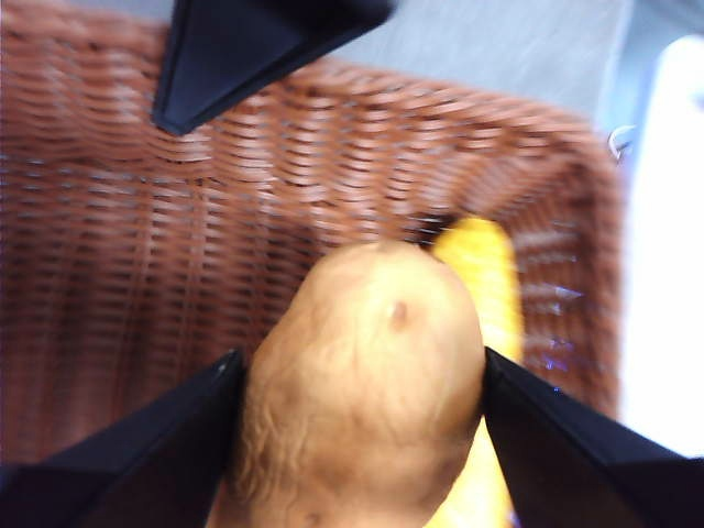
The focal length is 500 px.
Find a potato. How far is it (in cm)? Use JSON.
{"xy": [360, 415], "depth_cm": 9.8}
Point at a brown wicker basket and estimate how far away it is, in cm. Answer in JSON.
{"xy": [157, 248], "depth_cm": 20.6}
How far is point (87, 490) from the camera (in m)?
0.068
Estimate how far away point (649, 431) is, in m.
0.285
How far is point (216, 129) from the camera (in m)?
0.196
